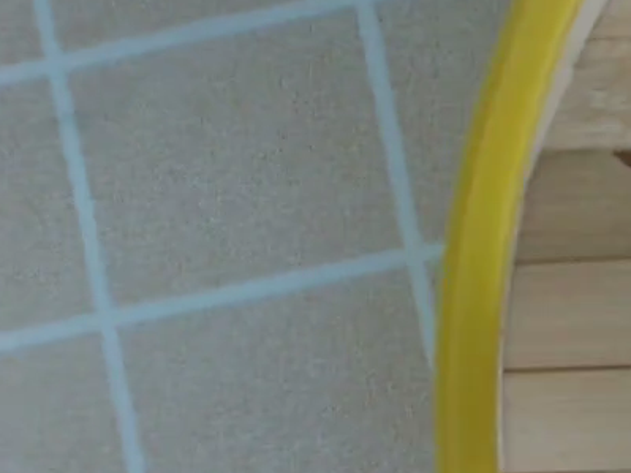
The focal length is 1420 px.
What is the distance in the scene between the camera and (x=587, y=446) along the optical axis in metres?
0.18

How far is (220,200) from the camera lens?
0.22 metres

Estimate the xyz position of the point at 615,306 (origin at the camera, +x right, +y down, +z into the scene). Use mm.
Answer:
(38, 9, 178)

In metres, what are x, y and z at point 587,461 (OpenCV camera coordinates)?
(0.034, 0.028, 0.177)

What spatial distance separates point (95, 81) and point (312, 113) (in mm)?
34

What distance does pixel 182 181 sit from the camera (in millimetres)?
219

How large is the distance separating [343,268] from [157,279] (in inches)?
1.14

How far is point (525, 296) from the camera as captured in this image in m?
0.18

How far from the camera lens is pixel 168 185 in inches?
8.65

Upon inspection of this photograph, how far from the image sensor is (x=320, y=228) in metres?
0.21

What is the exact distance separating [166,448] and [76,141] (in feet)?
0.16

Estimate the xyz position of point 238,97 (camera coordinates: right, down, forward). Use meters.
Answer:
(-0.012, -0.021, 0.218)

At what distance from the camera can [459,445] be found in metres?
0.14

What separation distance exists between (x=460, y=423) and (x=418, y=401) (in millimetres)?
71

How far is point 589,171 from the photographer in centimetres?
17.9

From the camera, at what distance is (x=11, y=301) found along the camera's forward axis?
22.4 centimetres
